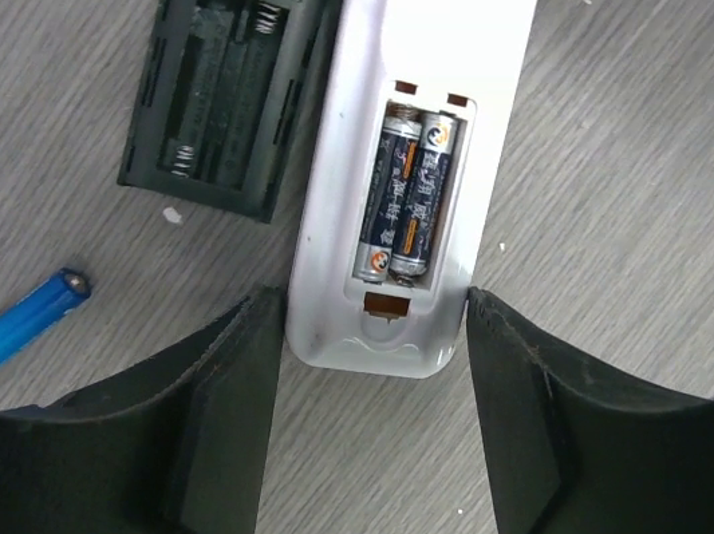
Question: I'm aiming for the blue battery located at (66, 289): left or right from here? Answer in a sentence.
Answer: Measured against the claw, the blue battery located at (66, 289) lies left.

